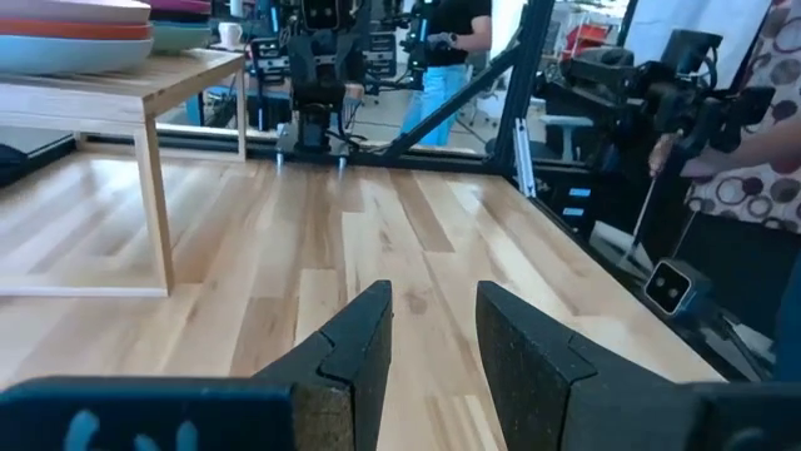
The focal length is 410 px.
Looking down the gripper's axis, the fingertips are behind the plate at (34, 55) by 19.2 centimetres.
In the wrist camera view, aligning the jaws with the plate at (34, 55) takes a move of 25.6 centimetres left and 7.2 centimetres up.
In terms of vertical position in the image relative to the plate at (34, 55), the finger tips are further down.
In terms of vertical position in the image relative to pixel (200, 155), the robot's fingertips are further down.
